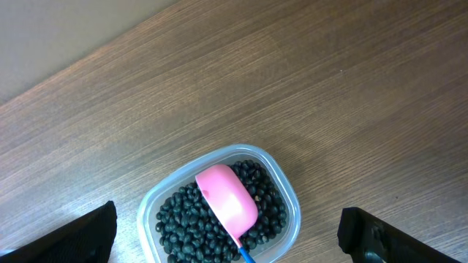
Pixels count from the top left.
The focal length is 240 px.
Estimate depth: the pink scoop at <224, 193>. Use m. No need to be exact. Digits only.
0.22

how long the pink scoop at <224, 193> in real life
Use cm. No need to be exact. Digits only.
7

